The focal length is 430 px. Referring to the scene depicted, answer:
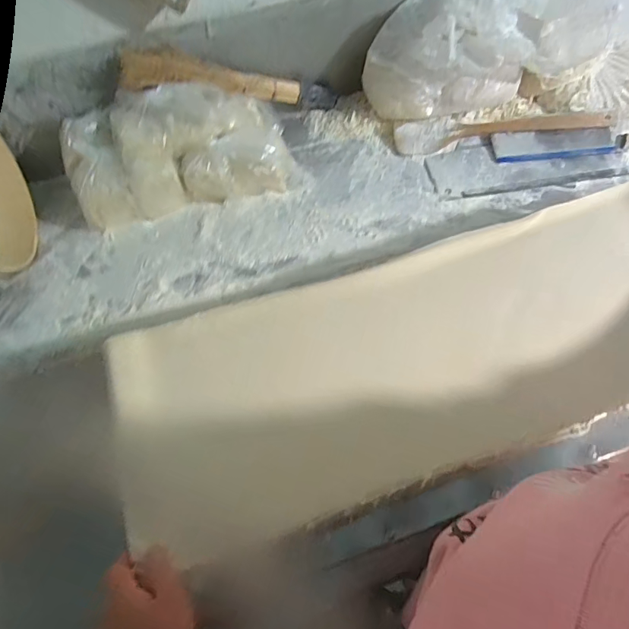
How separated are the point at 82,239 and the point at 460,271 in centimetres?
61.3

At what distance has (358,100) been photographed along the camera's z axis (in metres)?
0.841

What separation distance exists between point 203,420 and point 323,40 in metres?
0.708

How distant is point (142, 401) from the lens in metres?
0.452

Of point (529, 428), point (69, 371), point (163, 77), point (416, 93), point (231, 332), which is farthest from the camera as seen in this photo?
point (416, 93)

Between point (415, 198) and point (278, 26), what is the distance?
0.378 meters

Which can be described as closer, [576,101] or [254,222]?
[254,222]

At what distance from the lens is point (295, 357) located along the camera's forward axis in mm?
501

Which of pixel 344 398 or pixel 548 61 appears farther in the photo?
pixel 548 61

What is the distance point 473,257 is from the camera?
54.5 cm

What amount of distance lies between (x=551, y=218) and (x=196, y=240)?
0.528 m

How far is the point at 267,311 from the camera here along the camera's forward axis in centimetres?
51.7

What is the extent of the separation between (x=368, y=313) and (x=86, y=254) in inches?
19.39

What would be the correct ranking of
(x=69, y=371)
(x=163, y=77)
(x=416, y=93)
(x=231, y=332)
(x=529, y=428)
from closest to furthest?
(x=529, y=428) → (x=231, y=332) → (x=69, y=371) → (x=163, y=77) → (x=416, y=93)

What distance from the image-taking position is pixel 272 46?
30.89 inches

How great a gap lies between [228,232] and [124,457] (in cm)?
41.0

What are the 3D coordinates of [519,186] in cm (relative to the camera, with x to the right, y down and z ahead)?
(36.1, -22.5, 75.4)

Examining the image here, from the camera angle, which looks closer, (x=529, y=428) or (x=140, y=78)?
(x=529, y=428)

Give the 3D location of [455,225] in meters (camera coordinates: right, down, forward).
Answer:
(0.236, -0.148, 0.720)

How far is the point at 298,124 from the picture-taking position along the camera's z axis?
842 millimetres

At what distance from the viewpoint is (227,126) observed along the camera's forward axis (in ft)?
2.377

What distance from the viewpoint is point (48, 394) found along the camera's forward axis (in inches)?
23.39

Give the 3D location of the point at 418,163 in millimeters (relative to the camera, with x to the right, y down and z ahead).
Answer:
(192, -279, 794)
